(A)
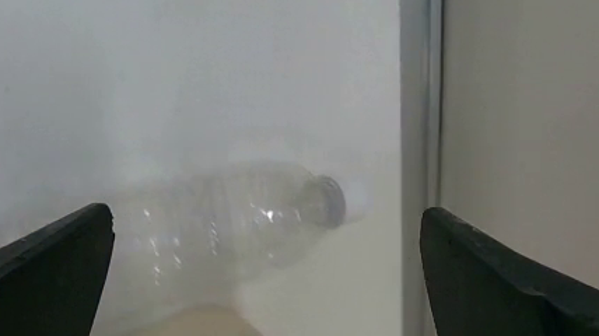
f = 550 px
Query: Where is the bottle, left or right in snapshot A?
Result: Left.
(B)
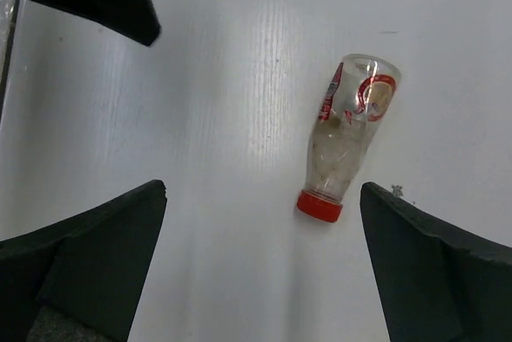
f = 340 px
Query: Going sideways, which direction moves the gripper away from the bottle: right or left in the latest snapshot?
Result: Left.
